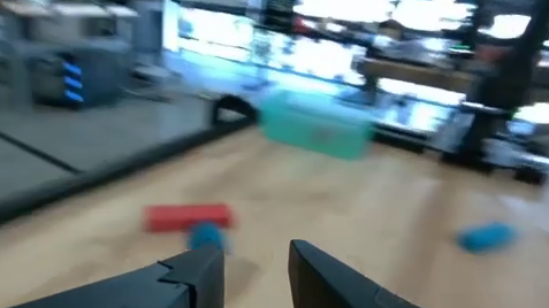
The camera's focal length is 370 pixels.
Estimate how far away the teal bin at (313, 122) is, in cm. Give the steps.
Actual size ≈ 18.5 cm
Edge pixels: (261, 106), (371, 136)
Size in pixels = √((371 - 261)² + (136 - 106)²) = 114 px
Depth = focal length × actual size / size in pixels = 370 × 18.5 / 114 = 60.0 cm
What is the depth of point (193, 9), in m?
4.643
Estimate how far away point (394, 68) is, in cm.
182.5
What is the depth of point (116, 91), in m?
3.797
